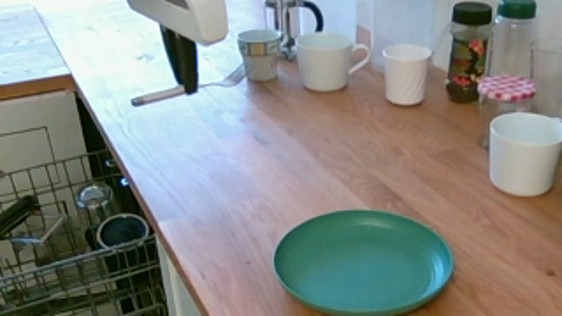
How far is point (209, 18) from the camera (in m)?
0.824
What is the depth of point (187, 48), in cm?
90.9
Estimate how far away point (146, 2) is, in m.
0.909
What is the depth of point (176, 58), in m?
0.933
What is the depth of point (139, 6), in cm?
92.9
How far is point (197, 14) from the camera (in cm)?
81.4
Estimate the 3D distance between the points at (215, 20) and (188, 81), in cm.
13.8
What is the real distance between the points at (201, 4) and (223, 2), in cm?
3.2
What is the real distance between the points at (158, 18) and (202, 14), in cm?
11.7
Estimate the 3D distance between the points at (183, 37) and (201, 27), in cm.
7.9
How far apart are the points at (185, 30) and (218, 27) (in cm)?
5.4
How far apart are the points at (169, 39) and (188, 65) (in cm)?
4.3
